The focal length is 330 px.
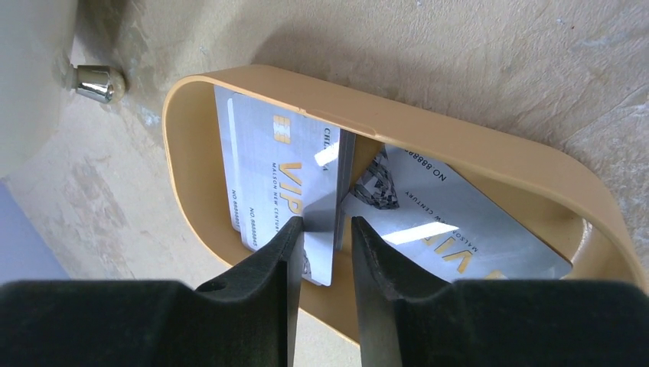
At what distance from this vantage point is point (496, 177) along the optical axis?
85 mm

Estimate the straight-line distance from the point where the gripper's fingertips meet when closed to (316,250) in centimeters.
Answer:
1.5

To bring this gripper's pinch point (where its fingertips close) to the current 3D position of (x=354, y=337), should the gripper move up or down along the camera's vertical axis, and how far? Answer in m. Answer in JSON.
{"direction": "down", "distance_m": 0.051}

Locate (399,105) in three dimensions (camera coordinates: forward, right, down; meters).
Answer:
(0.122, 0.025, -0.031)

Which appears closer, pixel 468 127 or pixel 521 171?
pixel 521 171

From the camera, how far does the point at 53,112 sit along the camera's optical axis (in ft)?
0.66

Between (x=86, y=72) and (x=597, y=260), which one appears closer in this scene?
(x=597, y=260)

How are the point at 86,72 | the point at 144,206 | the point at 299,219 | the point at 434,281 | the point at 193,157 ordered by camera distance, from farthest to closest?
1. the point at 144,206
2. the point at 86,72
3. the point at 193,157
4. the point at 299,219
5. the point at 434,281

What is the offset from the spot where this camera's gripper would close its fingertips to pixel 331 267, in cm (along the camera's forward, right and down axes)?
(0.7, 0.2, 2.2)

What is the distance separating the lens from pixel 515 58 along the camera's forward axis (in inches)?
4.32

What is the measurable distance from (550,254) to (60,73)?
0.27 meters

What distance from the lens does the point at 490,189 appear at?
13.1 cm

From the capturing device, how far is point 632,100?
99 mm

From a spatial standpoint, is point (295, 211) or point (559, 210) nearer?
point (559, 210)

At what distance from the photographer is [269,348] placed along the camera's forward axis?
0.07 meters

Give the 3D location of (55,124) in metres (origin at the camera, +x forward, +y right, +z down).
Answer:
(0.208, -0.174, -0.041)

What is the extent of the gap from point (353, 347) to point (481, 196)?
0.15 metres

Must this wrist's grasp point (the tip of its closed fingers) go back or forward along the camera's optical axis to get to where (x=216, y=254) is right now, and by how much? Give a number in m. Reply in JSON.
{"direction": "forward", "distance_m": 0.031}

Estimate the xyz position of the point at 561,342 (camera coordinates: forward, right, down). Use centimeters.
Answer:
(3.0, 2.1, 1.4)

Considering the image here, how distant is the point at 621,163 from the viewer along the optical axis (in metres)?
0.11

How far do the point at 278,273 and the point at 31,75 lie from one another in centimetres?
17.9

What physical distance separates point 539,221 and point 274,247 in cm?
10.0

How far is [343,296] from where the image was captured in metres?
0.17

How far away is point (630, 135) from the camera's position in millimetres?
102

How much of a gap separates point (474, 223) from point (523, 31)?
7.3 centimetres

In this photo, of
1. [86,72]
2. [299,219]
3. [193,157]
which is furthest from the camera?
[86,72]

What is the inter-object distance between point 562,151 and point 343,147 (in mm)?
78
